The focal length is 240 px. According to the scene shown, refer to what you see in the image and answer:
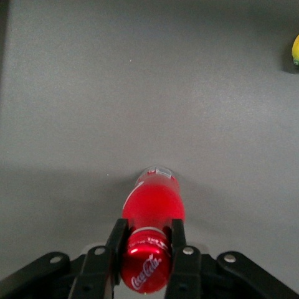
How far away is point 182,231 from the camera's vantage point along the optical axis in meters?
0.129

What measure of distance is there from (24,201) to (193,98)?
248 millimetres

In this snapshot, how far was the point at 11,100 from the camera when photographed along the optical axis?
298 millimetres

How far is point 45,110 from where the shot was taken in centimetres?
29.8

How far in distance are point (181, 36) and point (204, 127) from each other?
0.114 m

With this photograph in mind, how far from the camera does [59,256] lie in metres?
0.106

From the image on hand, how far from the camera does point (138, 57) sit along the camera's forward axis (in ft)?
0.959

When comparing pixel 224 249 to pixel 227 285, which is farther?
pixel 224 249

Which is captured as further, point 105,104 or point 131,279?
point 105,104

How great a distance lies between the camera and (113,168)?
0.302 metres

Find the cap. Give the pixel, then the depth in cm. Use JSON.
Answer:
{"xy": [145, 262], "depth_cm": 11.8}

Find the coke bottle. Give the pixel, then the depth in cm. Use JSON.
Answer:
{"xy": [153, 199], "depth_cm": 17.1}

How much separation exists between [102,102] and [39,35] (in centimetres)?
10.8

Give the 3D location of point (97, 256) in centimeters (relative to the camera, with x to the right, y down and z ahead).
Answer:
(-2.3, 4.7, 10.6)

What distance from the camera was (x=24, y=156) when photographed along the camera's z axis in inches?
11.93

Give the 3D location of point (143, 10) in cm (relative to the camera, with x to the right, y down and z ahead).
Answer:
(-0.8, -16.8, 28.8)

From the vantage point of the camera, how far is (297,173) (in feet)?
0.984

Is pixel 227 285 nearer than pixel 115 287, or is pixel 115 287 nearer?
pixel 227 285

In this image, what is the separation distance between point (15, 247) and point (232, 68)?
355 millimetres
